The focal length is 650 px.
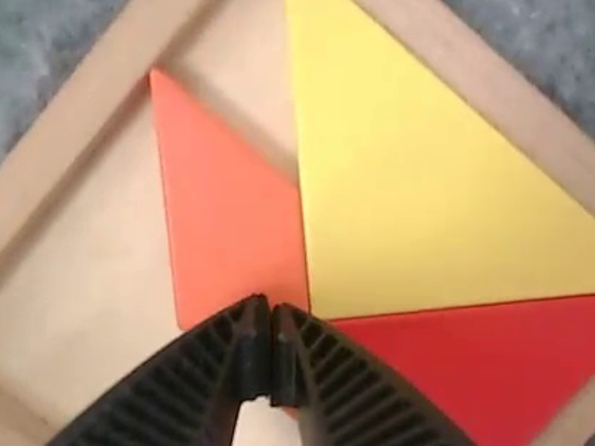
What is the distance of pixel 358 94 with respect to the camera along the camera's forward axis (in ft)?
0.388

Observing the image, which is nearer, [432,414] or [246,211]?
[432,414]

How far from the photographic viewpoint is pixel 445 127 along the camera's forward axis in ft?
0.390

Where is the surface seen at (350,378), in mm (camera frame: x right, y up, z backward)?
(8, -24, -102)

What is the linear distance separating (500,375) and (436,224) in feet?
0.104

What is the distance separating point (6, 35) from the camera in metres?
0.119

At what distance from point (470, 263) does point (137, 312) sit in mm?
65

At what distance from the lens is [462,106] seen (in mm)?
118

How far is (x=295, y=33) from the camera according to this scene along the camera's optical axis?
0.383 ft

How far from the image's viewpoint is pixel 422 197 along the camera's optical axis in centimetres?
12.1

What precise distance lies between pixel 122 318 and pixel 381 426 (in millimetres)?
60

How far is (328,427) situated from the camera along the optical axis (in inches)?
3.58

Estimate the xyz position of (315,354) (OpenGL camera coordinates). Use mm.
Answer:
(3, -21, -106)

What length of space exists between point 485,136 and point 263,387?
61 mm

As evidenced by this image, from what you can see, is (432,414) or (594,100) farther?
(594,100)

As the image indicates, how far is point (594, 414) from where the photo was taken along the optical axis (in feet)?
0.411

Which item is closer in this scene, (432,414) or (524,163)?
(432,414)

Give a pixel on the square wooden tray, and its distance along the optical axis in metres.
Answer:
(83,121), 0.116 metres
